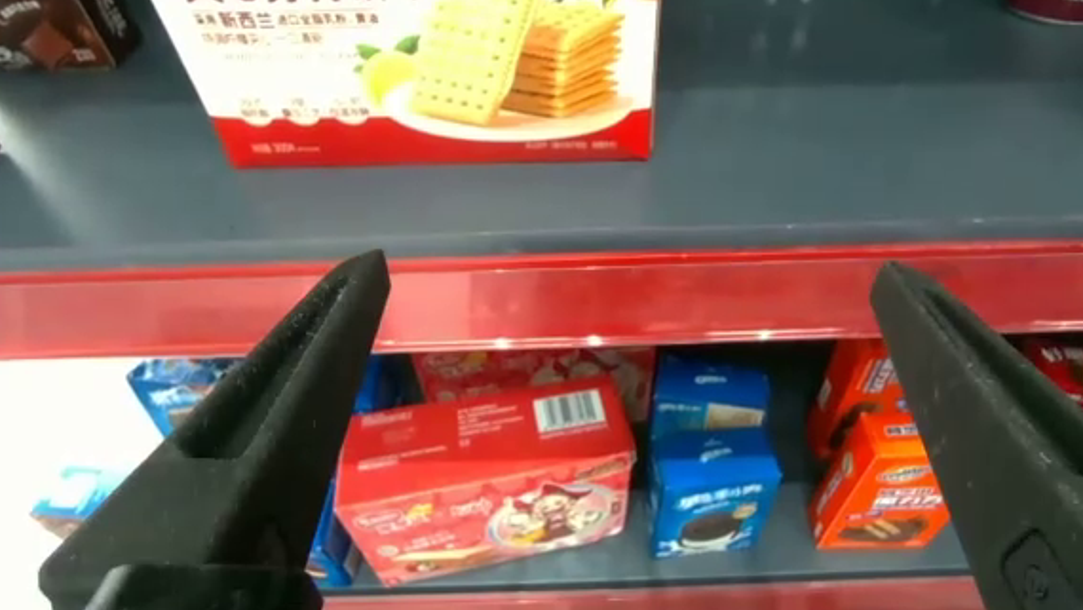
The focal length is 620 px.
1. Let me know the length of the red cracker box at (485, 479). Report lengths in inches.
approximately 9.0 in
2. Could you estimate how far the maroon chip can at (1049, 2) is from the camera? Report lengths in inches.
approximately 15.4 in
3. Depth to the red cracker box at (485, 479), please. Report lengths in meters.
approximately 0.474 m
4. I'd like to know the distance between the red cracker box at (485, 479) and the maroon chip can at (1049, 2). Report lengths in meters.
approximately 0.497 m
